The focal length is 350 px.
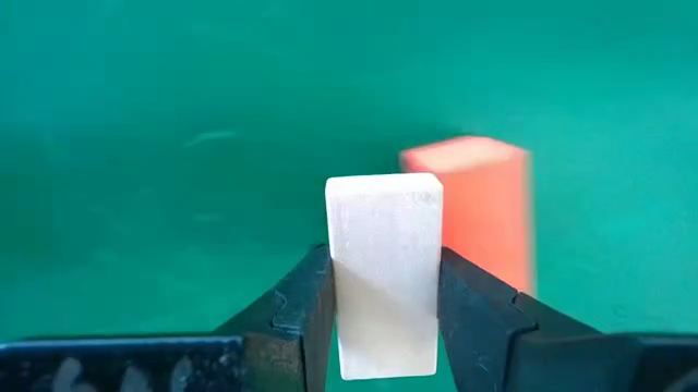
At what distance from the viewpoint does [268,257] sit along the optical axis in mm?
143

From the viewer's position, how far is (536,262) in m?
0.17

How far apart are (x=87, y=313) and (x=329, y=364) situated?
101 mm

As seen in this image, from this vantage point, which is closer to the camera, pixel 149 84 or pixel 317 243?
pixel 149 84

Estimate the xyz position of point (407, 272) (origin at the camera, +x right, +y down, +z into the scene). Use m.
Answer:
(0.014, 0.019, 0.091)

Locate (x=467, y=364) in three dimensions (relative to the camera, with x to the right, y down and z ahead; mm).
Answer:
(26, 37, 79)

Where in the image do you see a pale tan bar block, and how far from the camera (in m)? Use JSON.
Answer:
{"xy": [384, 273], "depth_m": 0.090}

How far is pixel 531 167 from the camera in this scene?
15.0 cm

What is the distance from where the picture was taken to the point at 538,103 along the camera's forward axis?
5.57 inches

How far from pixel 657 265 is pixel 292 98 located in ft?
0.66

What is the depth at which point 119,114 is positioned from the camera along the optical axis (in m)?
0.12

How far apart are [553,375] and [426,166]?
0.262 ft

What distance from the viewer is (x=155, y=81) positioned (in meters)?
0.12

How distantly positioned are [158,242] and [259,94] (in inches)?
2.67

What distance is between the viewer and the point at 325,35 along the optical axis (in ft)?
0.39

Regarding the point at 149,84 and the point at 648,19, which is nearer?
the point at 149,84

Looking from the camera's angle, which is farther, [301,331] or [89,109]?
[89,109]

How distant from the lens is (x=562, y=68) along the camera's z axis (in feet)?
0.45
